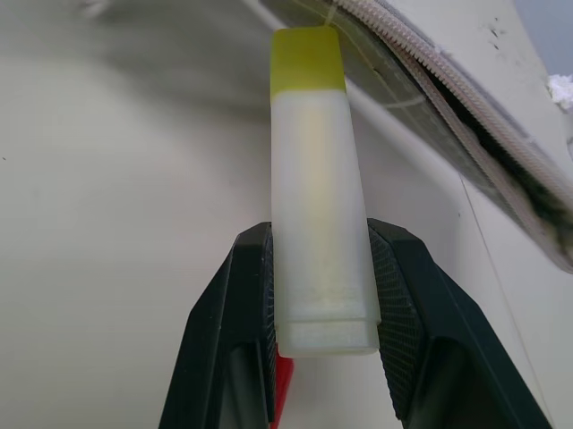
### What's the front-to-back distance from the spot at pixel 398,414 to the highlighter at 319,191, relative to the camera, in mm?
Approx. 23 millimeters.

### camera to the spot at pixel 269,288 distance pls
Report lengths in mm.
Approx. 70 millimeters.

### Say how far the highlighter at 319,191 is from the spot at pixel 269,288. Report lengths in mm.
Approx. 31 millimeters.

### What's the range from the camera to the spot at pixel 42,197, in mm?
Approx. 120 millimeters.

